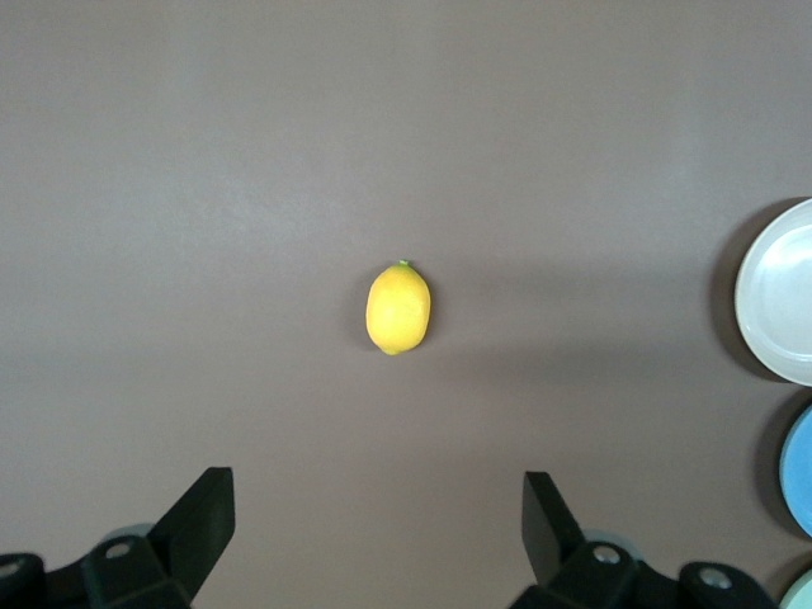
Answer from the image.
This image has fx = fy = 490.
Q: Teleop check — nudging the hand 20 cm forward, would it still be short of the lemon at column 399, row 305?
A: Yes.
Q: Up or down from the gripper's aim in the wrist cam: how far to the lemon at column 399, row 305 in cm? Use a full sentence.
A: For the arm to point straight at the lemon at column 399, row 305, its up/down shift in the gripper's own frame is 4.0 cm up.
